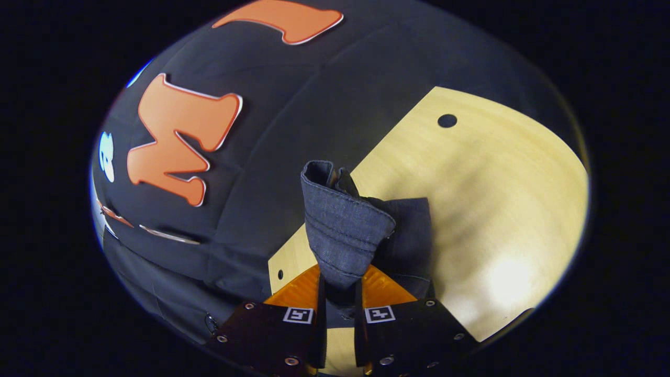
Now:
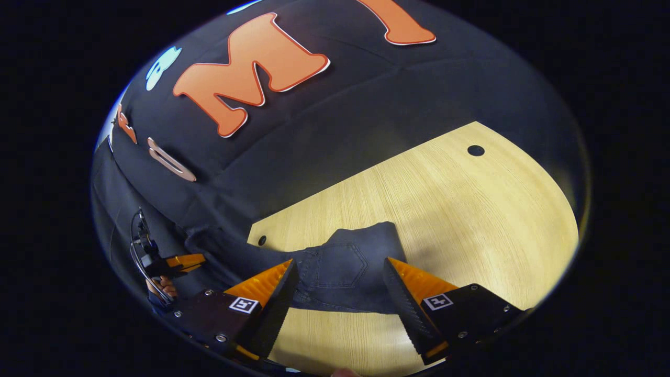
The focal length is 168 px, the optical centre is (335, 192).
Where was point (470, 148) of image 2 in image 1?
[440, 120]
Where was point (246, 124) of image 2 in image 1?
[208, 189]
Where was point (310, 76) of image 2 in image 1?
[232, 121]
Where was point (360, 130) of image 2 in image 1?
[315, 149]
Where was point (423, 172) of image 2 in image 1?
[400, 166]
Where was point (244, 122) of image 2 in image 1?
[205, 188]
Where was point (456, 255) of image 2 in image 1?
[463, 253]
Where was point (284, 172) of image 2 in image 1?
[268, 212]
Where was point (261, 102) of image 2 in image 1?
[207, 166]
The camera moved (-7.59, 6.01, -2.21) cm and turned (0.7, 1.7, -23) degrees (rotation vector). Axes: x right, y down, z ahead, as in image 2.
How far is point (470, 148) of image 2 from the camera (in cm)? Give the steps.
Same point in image 1: (440, 120)
Lens distortion: too large to triangulate
Estimated depth ≈ 34.7 cm
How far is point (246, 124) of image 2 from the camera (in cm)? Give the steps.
Same point in image 1: (208, 189)
Lens distortion: too large to triangulate
Estimated depth ≈ 35.4 cm
